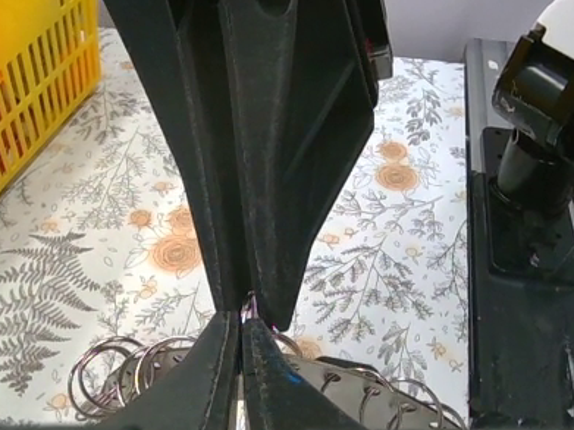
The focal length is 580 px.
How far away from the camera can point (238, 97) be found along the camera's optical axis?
0.14 m

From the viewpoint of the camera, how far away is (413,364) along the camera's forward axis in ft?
1.33

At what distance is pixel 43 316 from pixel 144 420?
389 mm

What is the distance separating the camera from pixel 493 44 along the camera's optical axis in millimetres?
748

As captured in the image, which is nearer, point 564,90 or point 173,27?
point 173,27

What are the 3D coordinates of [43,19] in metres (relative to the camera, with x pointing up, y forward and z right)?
(0.175, 0.514, -0.219)

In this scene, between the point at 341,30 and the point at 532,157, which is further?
the point at 532,157

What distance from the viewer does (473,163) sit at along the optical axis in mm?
571

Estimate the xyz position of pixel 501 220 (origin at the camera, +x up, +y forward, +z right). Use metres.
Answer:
(-0.006, 0.505, 0.182)

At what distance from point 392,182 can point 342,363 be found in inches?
8.26

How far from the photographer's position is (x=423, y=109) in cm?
64.3

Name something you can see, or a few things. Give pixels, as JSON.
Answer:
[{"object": "keyring", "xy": [119, 372]}]

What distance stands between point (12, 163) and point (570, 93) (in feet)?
1.52

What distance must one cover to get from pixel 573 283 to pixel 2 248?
1.535 feet

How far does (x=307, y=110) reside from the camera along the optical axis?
158 millimetres

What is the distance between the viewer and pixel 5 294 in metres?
0.44

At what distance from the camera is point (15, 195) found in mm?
522

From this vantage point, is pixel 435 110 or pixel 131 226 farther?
pixel 435 110
